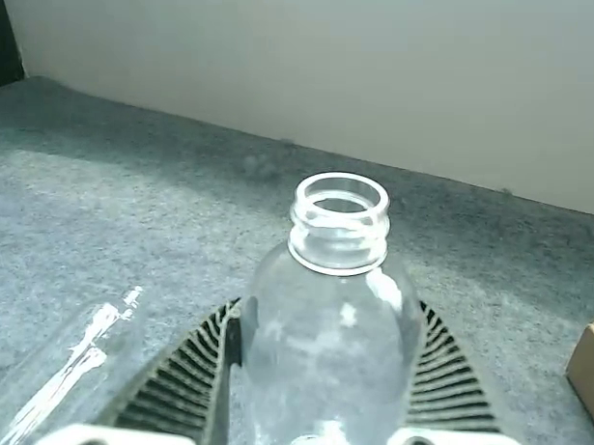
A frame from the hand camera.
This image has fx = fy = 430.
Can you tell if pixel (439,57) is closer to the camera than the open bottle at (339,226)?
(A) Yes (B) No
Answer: B
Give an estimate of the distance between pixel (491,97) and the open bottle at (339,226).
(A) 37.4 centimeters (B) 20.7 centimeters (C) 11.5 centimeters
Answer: A
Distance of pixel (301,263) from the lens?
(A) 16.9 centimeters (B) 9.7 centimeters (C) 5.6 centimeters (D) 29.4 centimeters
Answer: B
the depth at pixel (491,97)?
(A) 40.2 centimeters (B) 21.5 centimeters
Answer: A
